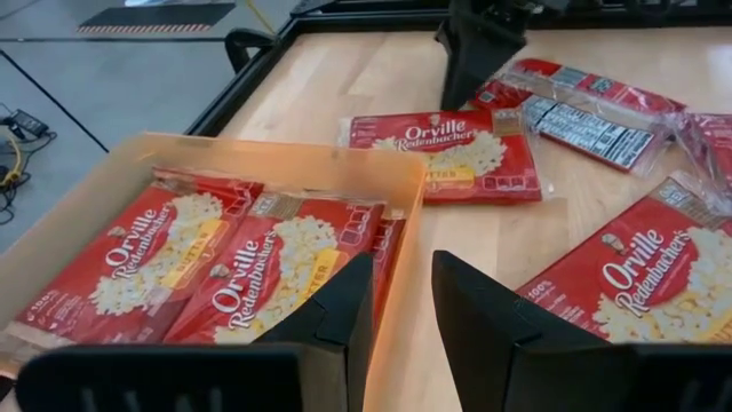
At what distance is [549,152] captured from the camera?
31.6 cm

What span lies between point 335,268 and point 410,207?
0.07 metres

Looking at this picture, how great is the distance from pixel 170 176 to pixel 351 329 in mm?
306

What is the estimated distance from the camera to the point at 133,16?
3230 millimetres

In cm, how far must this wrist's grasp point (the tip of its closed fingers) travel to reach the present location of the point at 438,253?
1.2

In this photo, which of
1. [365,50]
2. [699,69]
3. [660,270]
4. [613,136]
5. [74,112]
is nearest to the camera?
[660,270]

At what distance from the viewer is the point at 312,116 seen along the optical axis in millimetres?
404

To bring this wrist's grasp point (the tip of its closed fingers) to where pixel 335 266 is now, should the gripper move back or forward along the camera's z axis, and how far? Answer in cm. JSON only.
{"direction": "forward", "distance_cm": 12.7}

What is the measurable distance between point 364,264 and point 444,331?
0.03 m

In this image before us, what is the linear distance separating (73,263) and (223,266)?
0.11 m

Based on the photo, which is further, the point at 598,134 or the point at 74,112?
the point at 74,112

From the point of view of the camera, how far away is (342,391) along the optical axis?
0.06 m

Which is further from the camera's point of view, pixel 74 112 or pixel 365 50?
pixel 74 112

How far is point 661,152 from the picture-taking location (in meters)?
0.29

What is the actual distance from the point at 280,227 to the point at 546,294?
17.9 centimetres

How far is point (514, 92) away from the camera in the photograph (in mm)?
359

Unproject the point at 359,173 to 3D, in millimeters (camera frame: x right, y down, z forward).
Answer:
(-7, -26, 267)

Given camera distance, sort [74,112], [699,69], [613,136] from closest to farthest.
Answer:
[613,136] < [699,69] < [74,112]

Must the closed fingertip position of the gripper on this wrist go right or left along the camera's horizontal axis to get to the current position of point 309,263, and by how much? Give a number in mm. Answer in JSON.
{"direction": "left", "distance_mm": 49}

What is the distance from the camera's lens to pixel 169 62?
2.55 m

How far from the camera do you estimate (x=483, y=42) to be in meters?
0.31

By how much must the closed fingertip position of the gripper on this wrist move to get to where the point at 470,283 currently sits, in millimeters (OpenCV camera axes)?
(12, -3, -27)

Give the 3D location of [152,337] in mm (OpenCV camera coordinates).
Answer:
(-129, 76, 220)

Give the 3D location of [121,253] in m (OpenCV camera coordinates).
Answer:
(-0.180, 0.032, 0.267)

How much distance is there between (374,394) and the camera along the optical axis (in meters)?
0.21

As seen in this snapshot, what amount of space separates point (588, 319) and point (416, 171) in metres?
0.14

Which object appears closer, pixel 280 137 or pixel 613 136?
pixel 613 136
